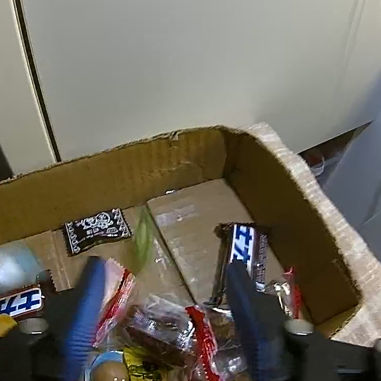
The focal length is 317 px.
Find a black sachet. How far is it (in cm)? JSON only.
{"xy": [99, 229], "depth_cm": 23.7}
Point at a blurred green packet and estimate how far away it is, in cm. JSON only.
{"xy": [143, 234], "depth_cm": 24.5}
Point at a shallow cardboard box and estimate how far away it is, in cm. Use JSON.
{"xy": [294, 191], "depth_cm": 20.8}
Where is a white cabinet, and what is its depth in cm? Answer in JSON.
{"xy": [186, 16], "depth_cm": 21.7}
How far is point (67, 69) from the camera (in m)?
0.205
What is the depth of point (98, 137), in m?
0.270
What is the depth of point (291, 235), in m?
0.216
